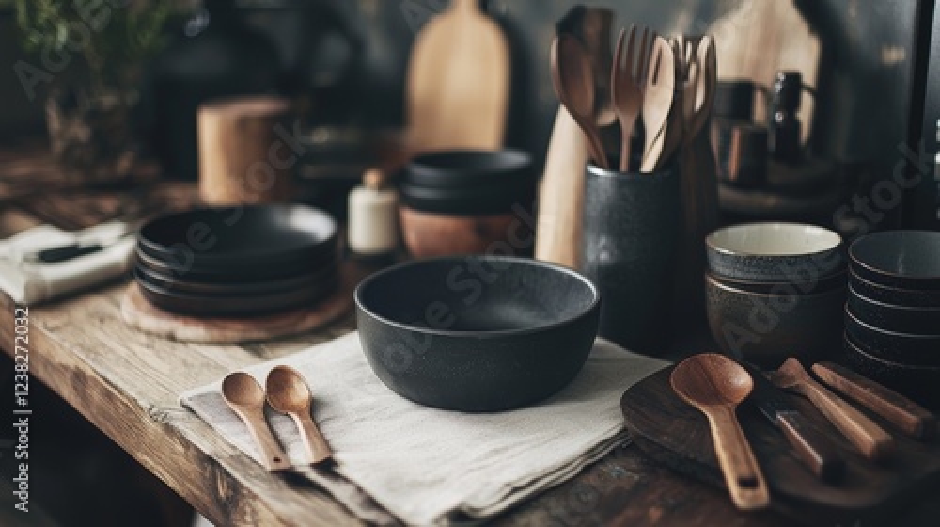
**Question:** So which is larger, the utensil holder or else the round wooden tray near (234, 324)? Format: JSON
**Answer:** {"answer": "round wooden tray"}

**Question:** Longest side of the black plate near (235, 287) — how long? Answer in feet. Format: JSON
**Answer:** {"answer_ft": 0.6}

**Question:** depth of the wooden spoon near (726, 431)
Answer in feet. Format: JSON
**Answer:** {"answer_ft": 3.7}

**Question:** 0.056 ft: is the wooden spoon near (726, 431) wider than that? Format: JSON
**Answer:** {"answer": true}

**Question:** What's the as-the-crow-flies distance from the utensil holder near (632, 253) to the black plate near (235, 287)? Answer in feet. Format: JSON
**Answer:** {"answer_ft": 1.2}

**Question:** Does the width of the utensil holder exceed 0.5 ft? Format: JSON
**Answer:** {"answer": false}

